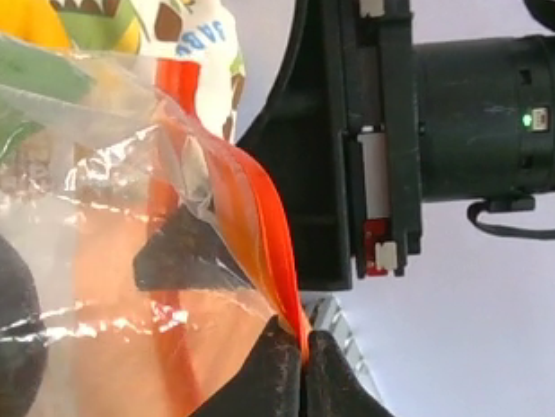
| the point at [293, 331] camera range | 132 millimetres |
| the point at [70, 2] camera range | 310 millimetres |
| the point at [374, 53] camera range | 220 millimetres |
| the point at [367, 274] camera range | 237 millimetres |
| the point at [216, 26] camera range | 430 millimetres |
